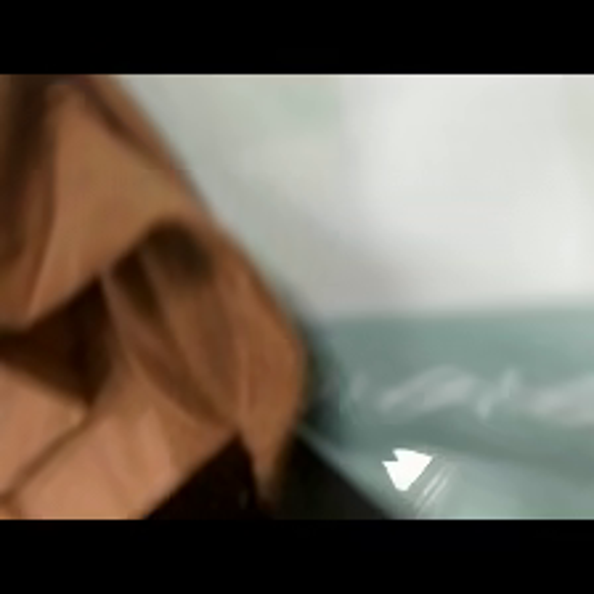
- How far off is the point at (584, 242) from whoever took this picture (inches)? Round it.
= 4
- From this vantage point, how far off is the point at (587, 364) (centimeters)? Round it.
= 12
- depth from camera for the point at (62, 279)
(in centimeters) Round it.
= 18
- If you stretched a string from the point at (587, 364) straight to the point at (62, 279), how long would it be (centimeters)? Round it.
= 14
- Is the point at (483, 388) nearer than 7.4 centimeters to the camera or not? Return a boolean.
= False
